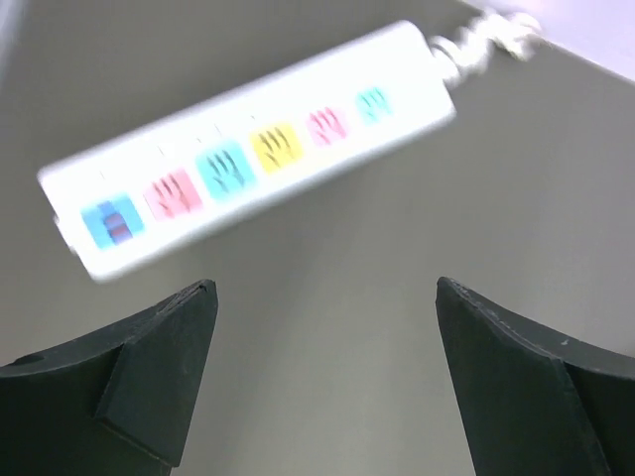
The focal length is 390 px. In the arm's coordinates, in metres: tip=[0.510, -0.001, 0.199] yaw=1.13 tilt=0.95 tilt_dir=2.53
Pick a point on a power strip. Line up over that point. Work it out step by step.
Power strip: pixel (131, 198)
Going straight down, the gripper lands at: (281, 275)
Offset right in the picture ≈ -0.106 m
Offset up in the picture ≈ 0.055 m
Picture right, in the arm's axes = (cos(yaw), sin(yaw)) = (cos(1.13), sin(1.13)) = (0.427, 0.904)
Picture up, in the arm's axes = (-sin(yaw), cos(yaw)) = (-0.904, 0.427)
Move = offset right × picture right + offset up × picture up = -0.106 × (0.427, 0.904) + 0.055 × (-0.904, 0.427) = (-0.095, -0.072) m
New position = tip + move = (0.510, -0.001) + (-0.095, -0.072) = (0.415, -0.073) m
Length of the move = √((-0.095)² + (-0.072)²) = 0.119 m
Lined up to begin with (within 0.02 m)? 0.119 ≥ 0.02, so no
